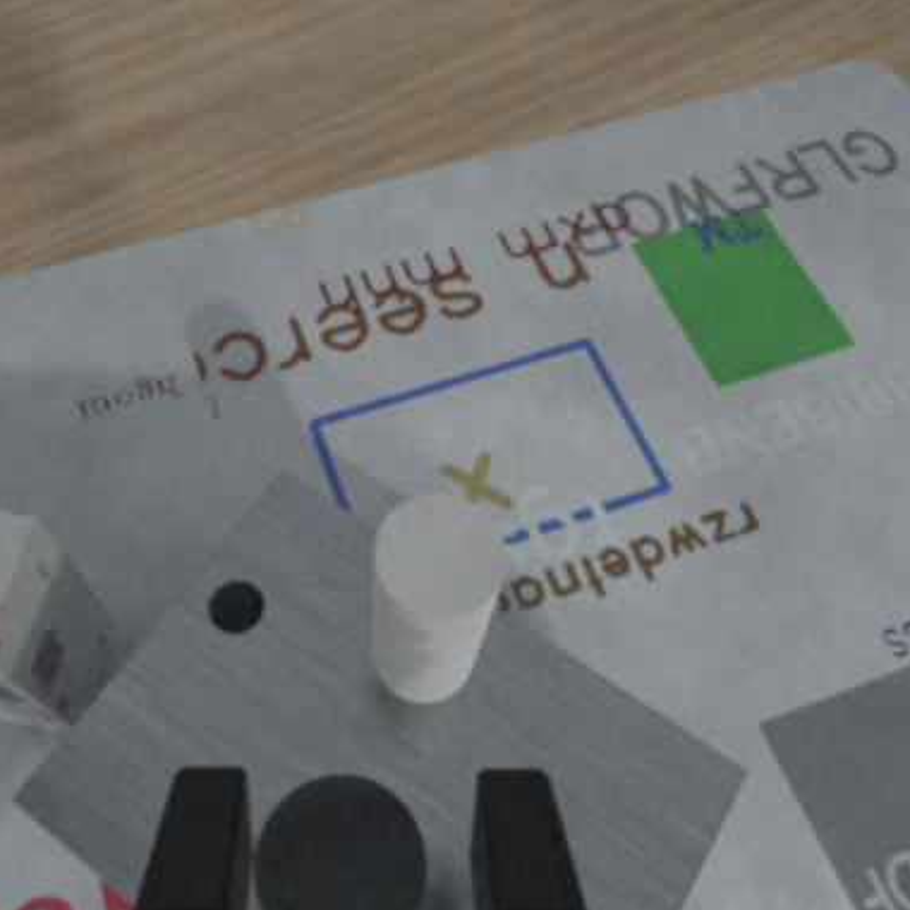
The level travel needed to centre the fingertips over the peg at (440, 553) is 4.2 centimetres.
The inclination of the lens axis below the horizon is 62°.
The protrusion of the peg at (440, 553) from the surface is 5.5 centimetres.
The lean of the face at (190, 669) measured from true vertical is 90°.
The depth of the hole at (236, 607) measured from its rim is 2.0 centimetres.
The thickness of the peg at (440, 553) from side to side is 2.1 centimetres.
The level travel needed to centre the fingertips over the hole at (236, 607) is 5.6 centimetres.
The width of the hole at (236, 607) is 1.2 centimetres.
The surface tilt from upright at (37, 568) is 0°.
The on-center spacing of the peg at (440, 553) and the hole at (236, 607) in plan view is 4.1 centimetres.
